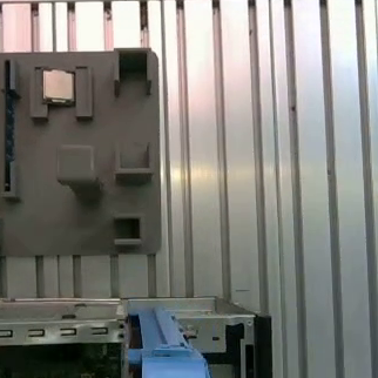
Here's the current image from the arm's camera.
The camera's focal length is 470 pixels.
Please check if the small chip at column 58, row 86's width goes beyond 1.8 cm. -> Yes
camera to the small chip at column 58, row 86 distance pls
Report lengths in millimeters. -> About 487 mm
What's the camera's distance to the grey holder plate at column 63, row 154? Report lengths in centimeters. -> About 35.6 cm
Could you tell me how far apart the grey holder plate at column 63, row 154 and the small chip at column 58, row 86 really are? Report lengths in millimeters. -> About 165 mm
